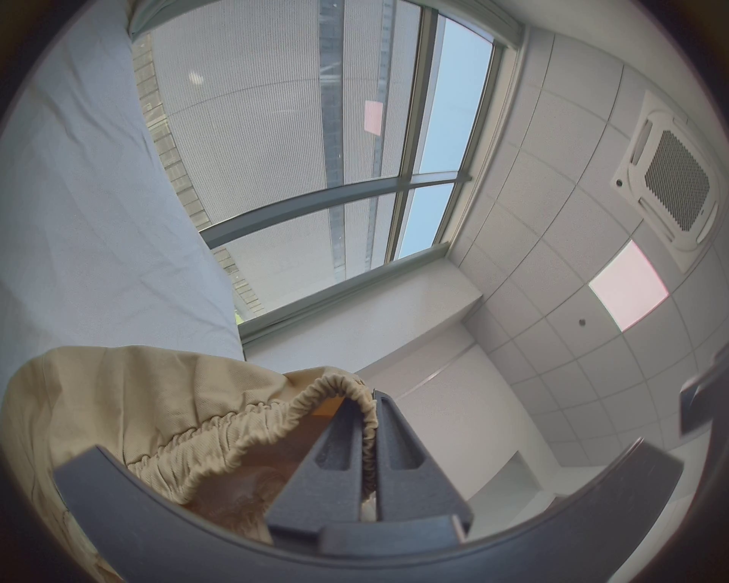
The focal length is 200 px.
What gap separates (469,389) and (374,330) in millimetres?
1239

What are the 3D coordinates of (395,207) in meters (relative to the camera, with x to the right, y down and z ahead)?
(0.266, -0.720, 1.592)

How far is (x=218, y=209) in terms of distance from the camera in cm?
90.6

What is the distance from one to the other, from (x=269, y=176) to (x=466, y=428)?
264.4cm

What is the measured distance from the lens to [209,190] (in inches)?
31.30

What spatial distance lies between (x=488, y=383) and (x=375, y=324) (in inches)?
57.55

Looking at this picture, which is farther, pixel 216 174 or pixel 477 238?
pixel 477 238

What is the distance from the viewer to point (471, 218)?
1857mm

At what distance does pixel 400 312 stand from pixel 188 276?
1701 millimetres

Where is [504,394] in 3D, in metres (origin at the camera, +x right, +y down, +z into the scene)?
(1.598, 1.171, 1.783)

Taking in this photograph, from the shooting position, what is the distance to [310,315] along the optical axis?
179.9 cm

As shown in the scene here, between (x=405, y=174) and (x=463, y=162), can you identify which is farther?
(x=463, y=162)

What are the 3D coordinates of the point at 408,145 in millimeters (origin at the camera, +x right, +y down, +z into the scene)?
(321, -1054, 1201)

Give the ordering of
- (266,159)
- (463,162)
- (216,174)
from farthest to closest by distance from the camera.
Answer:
(463,162)
(266,159)
(216,174)

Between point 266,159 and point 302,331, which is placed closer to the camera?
point 266,159

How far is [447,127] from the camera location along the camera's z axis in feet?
3.940

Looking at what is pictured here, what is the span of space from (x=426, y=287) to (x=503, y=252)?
88.2 cm

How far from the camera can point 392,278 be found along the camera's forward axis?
7.030 ft

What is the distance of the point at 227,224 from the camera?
0.994 m

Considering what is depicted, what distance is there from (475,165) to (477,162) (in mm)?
32

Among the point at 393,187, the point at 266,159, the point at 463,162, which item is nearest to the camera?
the point at 266,159

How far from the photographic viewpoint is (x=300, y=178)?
3.469ft

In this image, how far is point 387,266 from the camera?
2.009 meters
